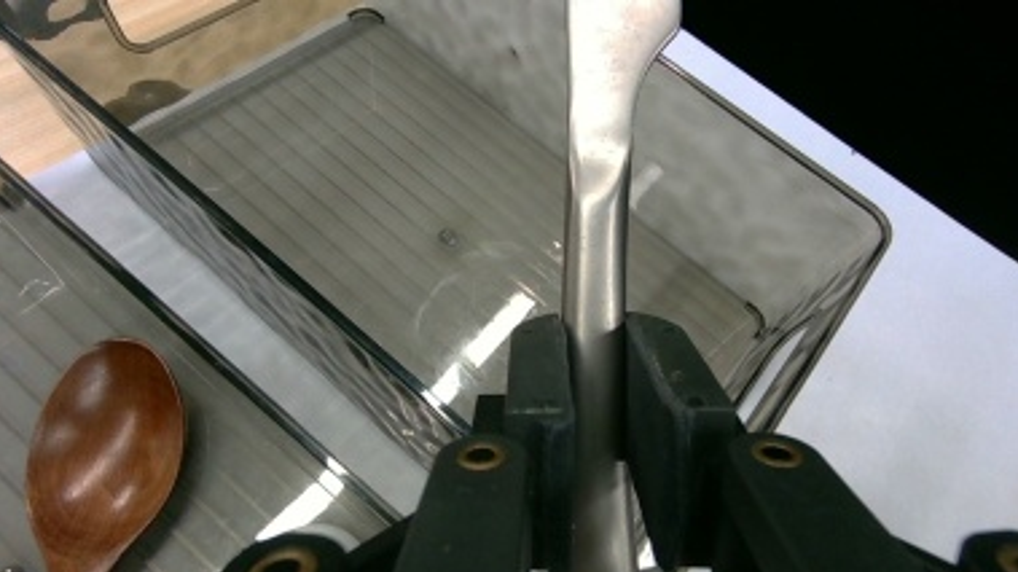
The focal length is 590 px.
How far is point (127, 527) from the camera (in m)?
0.17
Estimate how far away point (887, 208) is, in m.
0.31
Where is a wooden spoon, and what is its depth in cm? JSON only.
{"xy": [103, 460], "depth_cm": 16.8}
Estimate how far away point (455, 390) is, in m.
0.22
